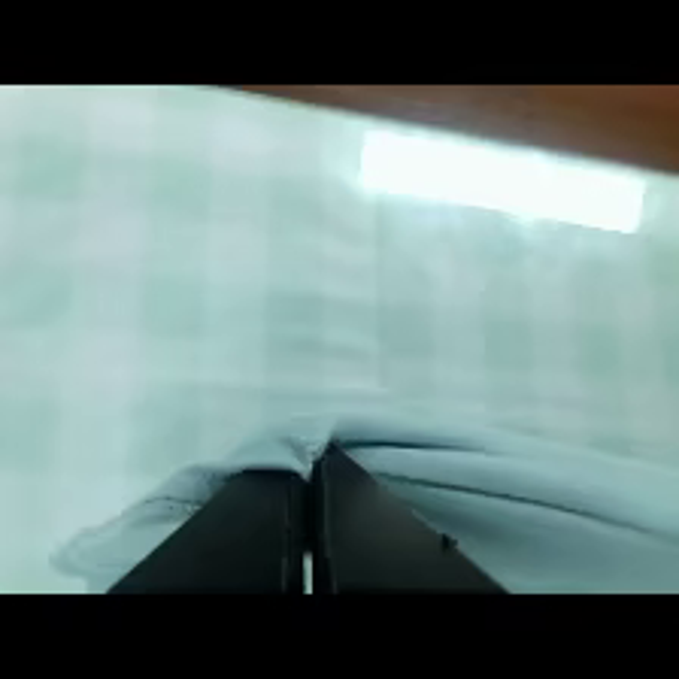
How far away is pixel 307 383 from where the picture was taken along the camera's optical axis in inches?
17.39

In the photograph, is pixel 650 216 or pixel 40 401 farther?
pixel 650 216

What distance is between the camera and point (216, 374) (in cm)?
42.6

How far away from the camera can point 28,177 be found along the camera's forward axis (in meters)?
0.429

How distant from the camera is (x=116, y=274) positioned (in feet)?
1.400

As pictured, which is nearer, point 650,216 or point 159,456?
point 159,456

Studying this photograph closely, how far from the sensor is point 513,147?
558mm

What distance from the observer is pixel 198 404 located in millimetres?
417

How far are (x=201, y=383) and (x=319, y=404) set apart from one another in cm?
7.2

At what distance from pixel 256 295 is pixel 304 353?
0.047 meters

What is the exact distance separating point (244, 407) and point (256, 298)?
0.070 metres

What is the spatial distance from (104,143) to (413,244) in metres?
0.210

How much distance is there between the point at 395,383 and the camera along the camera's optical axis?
46.0 centimetres

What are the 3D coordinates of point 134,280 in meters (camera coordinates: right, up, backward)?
(-0.107, 0.042, -0.429)

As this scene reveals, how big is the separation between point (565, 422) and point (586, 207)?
17.3cm

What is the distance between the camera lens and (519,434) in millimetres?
472

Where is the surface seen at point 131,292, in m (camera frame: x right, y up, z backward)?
(-0.108, 0.034, -0.426)

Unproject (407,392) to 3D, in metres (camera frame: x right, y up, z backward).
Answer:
(0.058, -0.026, -0.461)

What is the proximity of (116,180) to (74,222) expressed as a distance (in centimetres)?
3.9

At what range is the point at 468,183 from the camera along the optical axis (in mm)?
525
